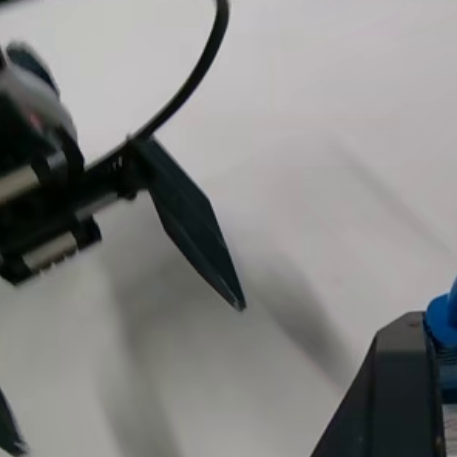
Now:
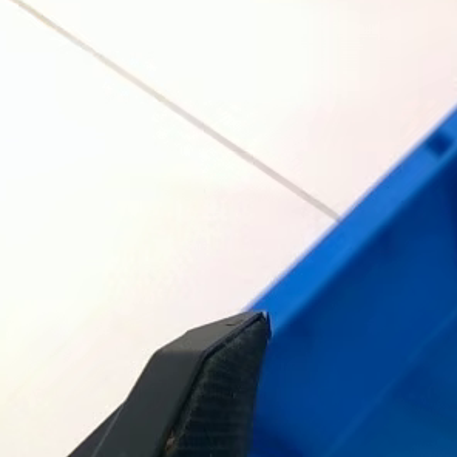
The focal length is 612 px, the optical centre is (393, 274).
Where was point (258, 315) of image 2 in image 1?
on the gripper
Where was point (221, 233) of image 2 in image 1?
out of view
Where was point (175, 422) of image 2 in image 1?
on the gripper
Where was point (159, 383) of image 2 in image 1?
on the gripper
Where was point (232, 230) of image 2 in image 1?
out of view
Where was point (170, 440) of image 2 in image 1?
on the gripper
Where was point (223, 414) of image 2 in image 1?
on the gripper
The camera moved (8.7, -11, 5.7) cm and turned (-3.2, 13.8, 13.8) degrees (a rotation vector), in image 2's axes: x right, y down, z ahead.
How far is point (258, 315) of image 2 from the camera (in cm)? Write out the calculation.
Match in image 1: it moves with the camera, so can't triangulate
Depth ≈ 9.9 cm
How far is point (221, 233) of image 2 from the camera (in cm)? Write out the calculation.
Match in image 1: out of view, so can't triangulate
Depth ≈ 26.8 cm
